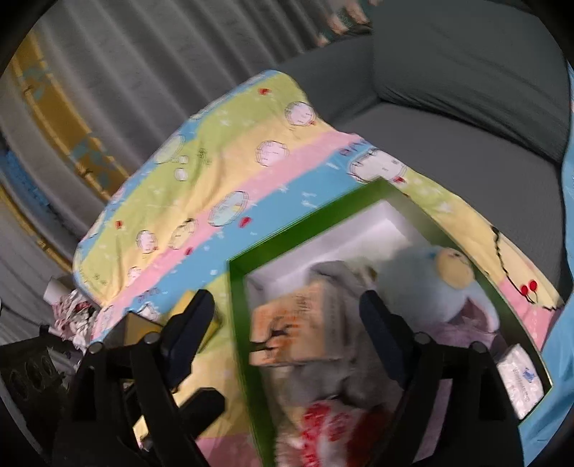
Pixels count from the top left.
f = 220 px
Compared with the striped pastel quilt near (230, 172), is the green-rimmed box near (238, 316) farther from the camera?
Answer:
No
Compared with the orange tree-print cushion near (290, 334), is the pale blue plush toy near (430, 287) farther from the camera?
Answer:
No
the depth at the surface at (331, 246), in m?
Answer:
Roughly 0.268 metres from the viewpoint.
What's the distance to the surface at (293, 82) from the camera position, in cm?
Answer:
Its depth is about 48.1 centimetres.
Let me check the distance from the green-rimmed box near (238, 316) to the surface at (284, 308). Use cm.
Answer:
Just about 6.8 centimetres.
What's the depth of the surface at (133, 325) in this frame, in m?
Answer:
I'd estimate 0.253 metres.
